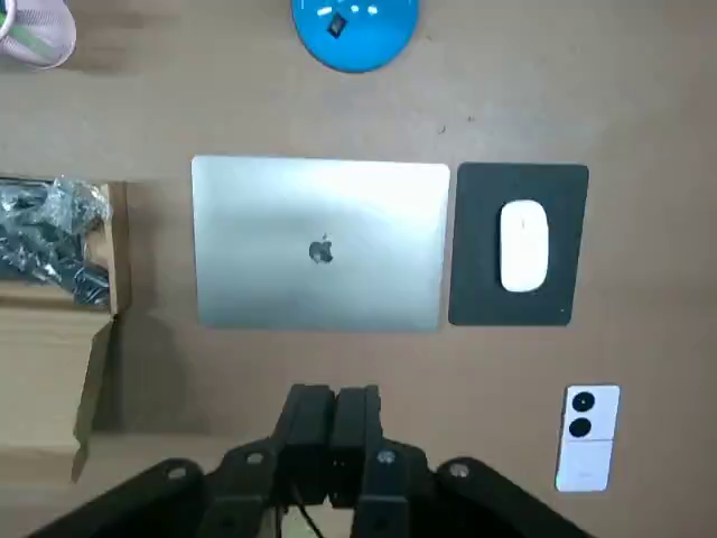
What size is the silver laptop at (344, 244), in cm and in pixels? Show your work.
Real size: about 30.5 cm
Edges: (195, 241), (443, 247)
Size in pixels = sqrt((443 - 195)^2 + (247 - 241)^2) = 248 px
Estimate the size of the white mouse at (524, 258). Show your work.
Real size: about 11.4 cm
Edges: (524, 200), (524, 291)
Size in pixels = 291 - 200 = 91 px
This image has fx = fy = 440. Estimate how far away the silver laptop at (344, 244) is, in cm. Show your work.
Distance from the camera = focal length * real size / size in pixels = 440 * 30.5 / 248 = 54.1 cm
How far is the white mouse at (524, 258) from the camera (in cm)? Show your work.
Distance from the camera = focal length * real size / size in pixels = 440 * 11.4 / 91 = 55.1 cm
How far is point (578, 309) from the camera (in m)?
0.569
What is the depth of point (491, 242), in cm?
54.5
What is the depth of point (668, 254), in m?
0.556
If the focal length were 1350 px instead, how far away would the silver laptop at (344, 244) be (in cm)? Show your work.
Distance from the camera = focal length * real size / size in pixels = 1350 * 30.5 / 248 = 166.0 cm
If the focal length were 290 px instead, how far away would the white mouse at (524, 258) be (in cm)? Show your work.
Distance from the camera = focal length * real size / size in pixels = 290 * 11.4 / 91 = 36.3 cm
